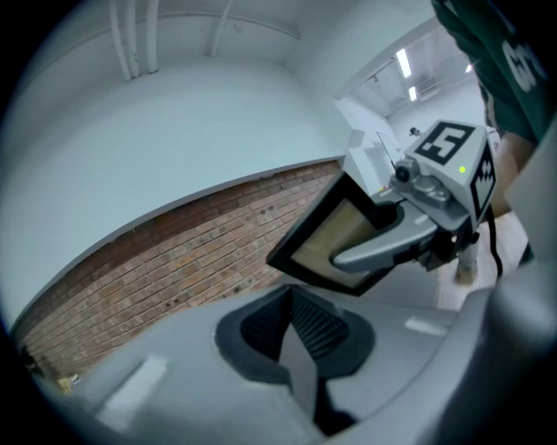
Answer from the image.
### Locate the red brick wall with one point. If it isn't there, say not visible.
[174, 261]

### how far the surface at [230, 235] from the surface at [389, 204]
Round it.
Around 78 centimetres

### Are the camera and the surface at [380, 153] separated by more than 100 centimetres? Return a boolean.
True

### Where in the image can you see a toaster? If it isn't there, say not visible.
not visible

